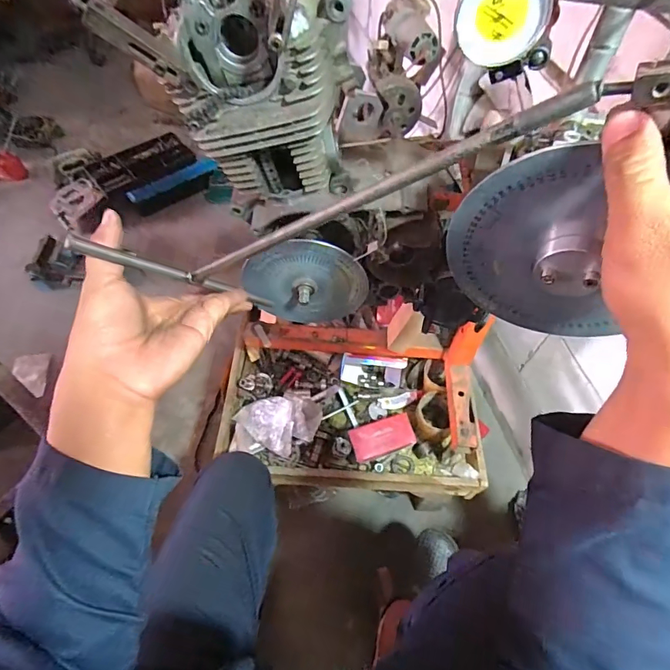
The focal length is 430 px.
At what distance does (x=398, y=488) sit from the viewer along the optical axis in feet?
2.903

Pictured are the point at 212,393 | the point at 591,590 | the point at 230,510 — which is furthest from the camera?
the point at 212,393

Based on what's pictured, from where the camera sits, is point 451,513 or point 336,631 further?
point 451,513

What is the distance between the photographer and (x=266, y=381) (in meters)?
0.954

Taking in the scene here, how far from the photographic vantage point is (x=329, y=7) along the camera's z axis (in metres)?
0.372

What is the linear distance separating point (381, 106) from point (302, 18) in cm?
57.9

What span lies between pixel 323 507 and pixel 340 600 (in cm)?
20.6

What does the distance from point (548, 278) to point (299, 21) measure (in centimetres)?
30.1

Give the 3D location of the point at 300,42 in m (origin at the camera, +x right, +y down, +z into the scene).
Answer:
(-0.030, -0.258, 0.381)

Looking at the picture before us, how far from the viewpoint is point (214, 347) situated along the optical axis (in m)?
1.262

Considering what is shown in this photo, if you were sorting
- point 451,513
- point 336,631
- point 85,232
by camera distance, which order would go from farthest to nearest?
point 85,232
point 451,513
point 336,631

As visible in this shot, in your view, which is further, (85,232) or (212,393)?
(85,232)

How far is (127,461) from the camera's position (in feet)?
0.986

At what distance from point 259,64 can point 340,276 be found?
0.231m

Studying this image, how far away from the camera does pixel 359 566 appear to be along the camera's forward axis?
104.1 centimetres

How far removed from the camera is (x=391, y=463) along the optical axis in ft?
2.980

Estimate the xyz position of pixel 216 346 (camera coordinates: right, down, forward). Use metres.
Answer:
(-0.348, 0.035, 1.262)

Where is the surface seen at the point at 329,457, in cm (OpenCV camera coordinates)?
(-1.2, 25.4, 89.1)

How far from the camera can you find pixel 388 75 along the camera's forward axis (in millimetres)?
948

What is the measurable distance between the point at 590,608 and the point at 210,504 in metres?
0.564

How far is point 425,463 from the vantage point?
0.915 metres

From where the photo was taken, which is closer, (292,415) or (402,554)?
(292,415)

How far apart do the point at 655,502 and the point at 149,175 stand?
1.928 m
